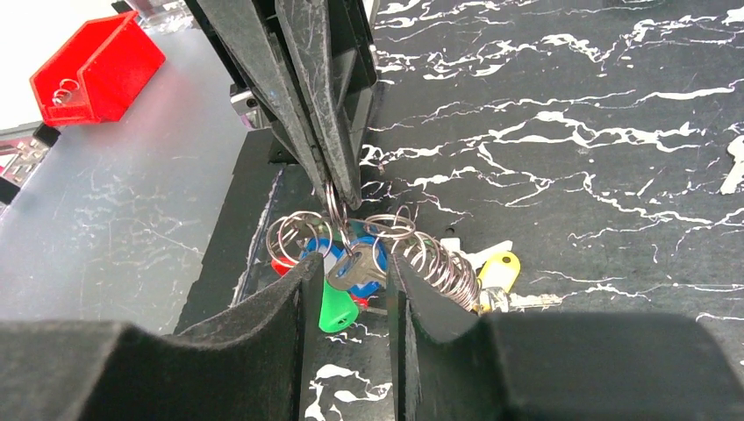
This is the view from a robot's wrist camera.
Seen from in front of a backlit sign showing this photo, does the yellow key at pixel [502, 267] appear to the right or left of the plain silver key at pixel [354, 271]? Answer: Right.
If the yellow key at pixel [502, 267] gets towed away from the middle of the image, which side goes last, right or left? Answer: Left.
